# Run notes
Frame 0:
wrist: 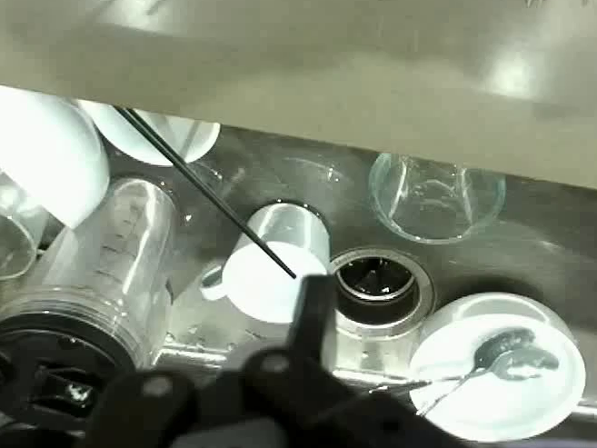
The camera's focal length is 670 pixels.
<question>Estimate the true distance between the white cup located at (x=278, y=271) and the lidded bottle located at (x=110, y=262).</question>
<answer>5.1 inches</answer>
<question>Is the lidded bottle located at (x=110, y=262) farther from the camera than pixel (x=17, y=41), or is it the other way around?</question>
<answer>the lidded bottle located at (x=110, y=262)</answer>
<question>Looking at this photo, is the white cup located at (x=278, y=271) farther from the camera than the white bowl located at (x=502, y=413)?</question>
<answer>no</answer>
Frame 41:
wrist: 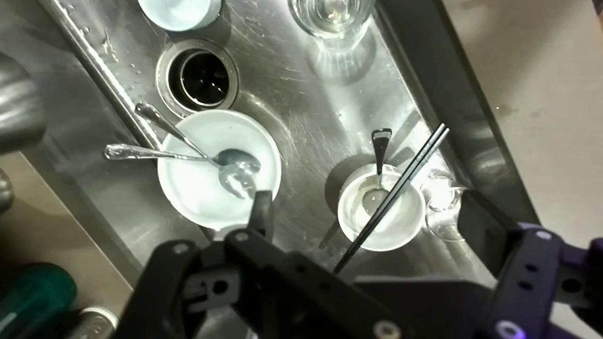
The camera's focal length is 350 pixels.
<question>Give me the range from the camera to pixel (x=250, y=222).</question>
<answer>5.0 inches</answer>
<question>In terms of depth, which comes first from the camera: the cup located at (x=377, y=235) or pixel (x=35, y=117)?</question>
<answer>pixel (x=35, y=117)</answer>
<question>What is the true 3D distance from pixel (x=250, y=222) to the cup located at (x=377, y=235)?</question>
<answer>15.1 inches</answer>
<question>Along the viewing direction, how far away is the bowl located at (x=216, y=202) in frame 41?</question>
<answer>19.6 inches</answer>
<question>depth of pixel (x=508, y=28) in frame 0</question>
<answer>11.0 inches</answer>
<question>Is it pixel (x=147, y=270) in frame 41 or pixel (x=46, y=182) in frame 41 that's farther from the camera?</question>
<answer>pixel (x=46, y=182) in frame 41</answer>
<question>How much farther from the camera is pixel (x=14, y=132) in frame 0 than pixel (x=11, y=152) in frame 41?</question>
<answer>4.0 inches</answer>
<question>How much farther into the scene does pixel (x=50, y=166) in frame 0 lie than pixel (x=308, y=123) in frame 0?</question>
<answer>5.5 inches</answer>
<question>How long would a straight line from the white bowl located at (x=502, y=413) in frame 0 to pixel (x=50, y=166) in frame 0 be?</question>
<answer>18.2 inches</answer>
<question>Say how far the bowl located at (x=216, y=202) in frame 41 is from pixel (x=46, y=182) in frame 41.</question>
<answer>8.1 inches</answer>
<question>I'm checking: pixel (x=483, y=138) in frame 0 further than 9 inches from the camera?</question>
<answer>yes</answer>
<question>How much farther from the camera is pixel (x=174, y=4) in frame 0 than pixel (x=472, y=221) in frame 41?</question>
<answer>6.1 inches</answer>
